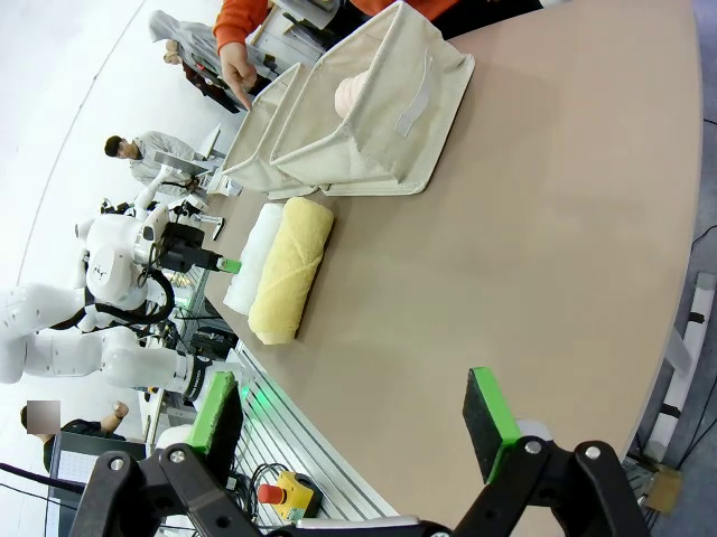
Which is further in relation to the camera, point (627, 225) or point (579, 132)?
point (579, 132)

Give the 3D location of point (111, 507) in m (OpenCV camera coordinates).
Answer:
(-0.061, 0.057, 0.075)

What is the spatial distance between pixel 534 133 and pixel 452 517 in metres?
0.368

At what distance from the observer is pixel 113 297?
652 millimetres

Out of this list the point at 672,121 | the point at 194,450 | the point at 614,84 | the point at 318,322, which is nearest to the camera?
the point at 194,450

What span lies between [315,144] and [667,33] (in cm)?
40.7

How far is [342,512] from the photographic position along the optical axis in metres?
0.605

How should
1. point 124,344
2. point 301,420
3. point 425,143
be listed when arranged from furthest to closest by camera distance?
point 124,344 → point 301,420 → point 425,143

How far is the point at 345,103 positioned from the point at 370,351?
1.271ft

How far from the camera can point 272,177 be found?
72.1cm

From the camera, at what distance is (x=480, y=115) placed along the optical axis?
0.439 m

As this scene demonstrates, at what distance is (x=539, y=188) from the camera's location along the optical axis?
344 millimetres

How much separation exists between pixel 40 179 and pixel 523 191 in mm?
4566

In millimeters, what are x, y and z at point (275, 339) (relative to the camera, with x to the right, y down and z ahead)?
(-124, 93, 581)

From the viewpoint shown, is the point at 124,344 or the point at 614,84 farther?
the point at 124,344

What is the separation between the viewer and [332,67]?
63.4 centimetres

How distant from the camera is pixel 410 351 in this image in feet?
1.344

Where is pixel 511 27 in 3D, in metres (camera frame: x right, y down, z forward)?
(0.200, -0.329, 0.440)

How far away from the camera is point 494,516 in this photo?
0.262ft

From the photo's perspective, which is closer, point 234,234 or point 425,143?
point 425,143

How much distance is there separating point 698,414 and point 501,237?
0.855 m

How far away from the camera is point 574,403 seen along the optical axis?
0.255 meters

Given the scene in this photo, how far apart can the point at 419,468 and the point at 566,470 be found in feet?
0.910
